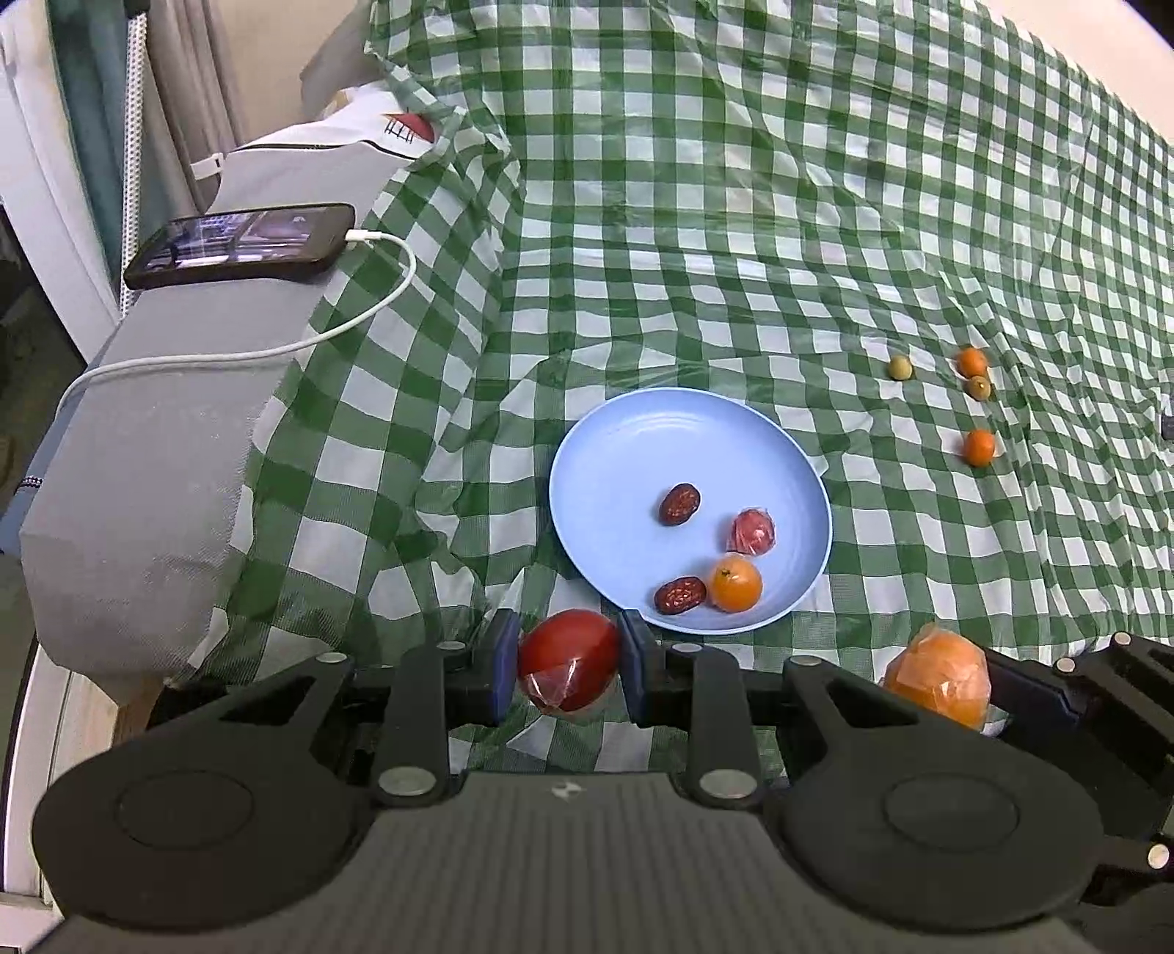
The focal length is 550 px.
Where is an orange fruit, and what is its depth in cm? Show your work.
Pixel: (735, 581)
Endpoints: (735, 554), (735, 612)
Size in the image = 612 - 554 = 58 px
True size ≈ 3.6 cm
Depth = focal length × true size / size in the image = 550 × 3.6 / 58 = 34.1 cm
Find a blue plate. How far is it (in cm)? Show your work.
Pixel: (646, 442)
Endpoints: (561, 444), (818, 575)
Size in the image = √((818 - 561)² + (575 - 444)²) = 288 px
True size ≈ 20.0 cm
Depth = focal length × true size / size in the image = 550 × 20.0 / 288 = 38.2 cm
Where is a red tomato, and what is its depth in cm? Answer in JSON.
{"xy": [569, 660], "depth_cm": 12.8}
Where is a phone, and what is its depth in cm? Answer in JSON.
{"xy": [295, 243], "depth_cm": 28.5}
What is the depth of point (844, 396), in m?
0.46
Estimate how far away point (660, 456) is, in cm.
40.3
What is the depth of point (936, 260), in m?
0.58
